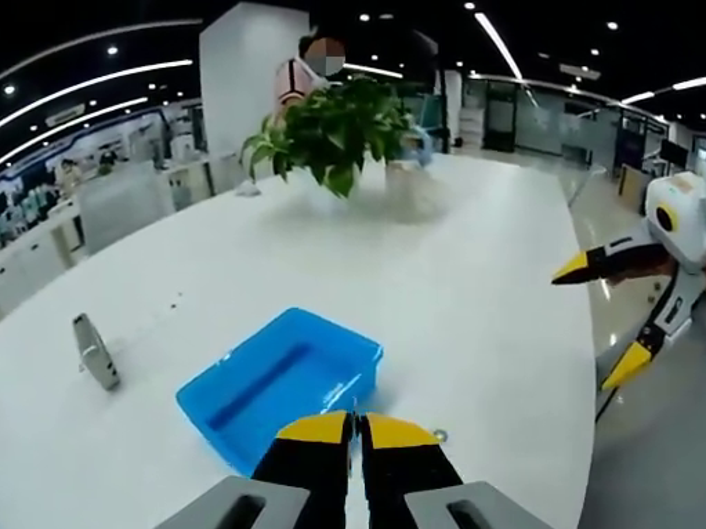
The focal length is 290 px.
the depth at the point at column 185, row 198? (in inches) 120.9 in
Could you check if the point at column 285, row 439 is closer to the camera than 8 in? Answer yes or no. yes
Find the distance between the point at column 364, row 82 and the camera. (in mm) 559 mm
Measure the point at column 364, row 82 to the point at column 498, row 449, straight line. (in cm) 68.6 cm
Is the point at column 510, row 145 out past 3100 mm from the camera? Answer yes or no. yes
